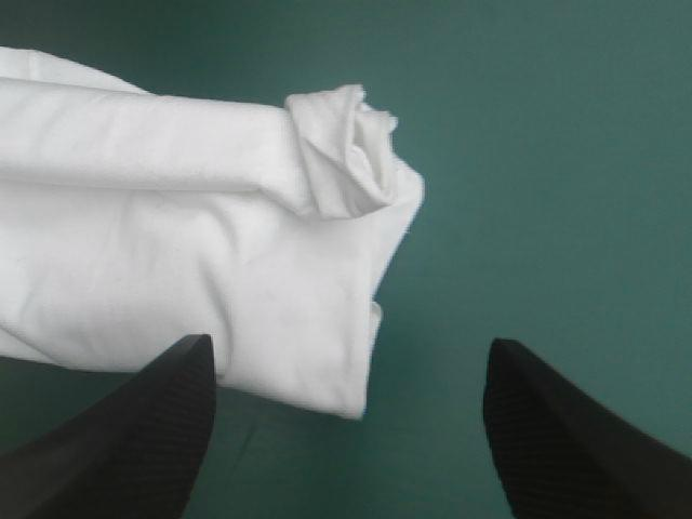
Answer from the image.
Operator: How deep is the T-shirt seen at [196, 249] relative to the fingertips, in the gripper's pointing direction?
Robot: Roughly 10.2 centimetres
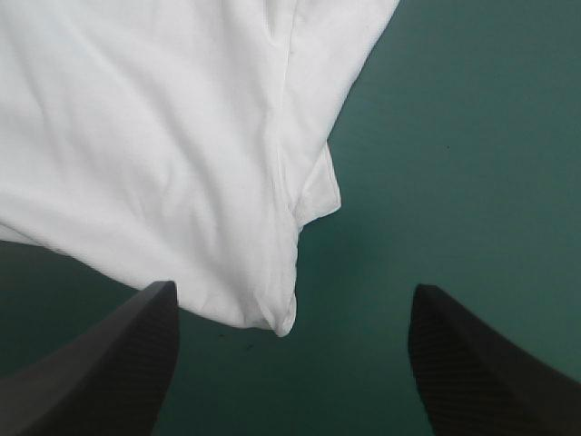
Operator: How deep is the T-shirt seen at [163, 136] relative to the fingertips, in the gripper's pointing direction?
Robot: Roughly 16.6 centimetres
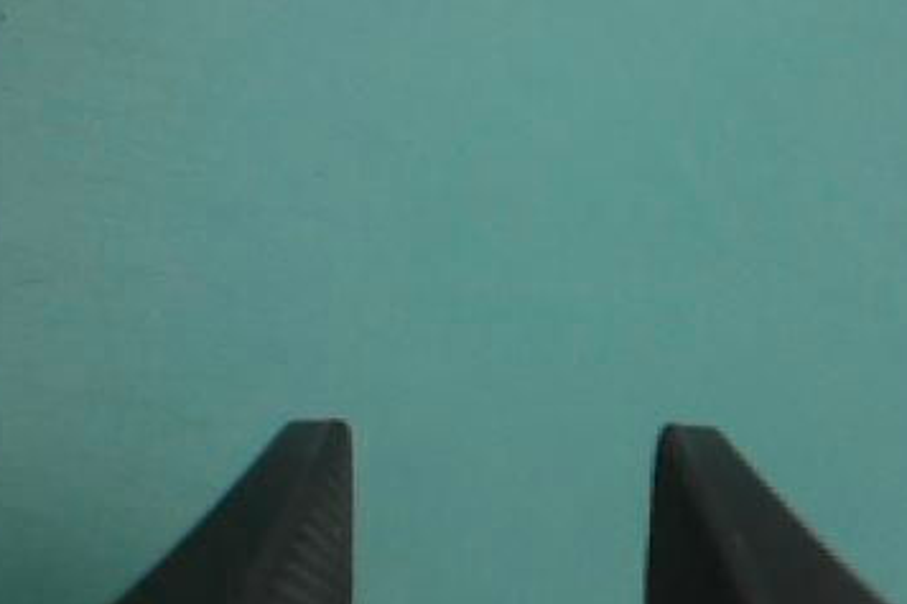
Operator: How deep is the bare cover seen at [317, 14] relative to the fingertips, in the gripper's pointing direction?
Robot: Roughly 28.4 centimetres
